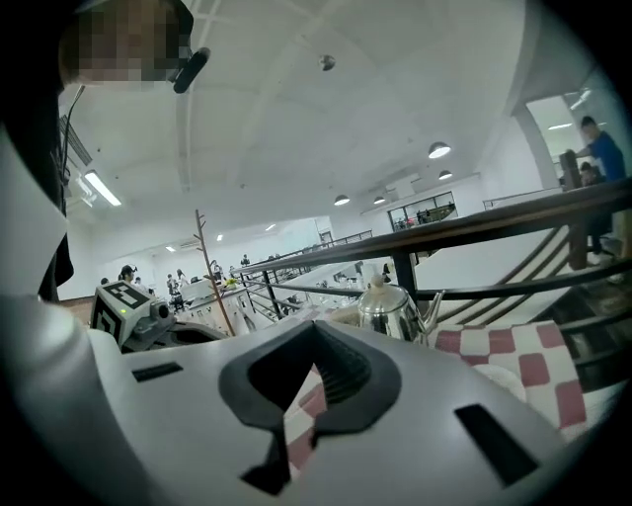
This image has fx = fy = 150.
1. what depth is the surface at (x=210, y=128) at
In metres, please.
~1.95 metres
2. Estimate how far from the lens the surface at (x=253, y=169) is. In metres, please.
~3.52 metres
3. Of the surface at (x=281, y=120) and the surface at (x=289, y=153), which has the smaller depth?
The surface at (x=281, y=120)
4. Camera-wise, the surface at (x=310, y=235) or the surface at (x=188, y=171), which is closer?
The surface at (x=188, y=171)
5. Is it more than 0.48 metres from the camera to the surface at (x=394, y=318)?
No
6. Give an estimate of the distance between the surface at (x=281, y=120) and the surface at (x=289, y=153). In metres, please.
~1.02 metres
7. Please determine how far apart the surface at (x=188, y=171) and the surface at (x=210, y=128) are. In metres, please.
~1.20 metres
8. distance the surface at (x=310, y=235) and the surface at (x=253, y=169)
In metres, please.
~3.01 metres
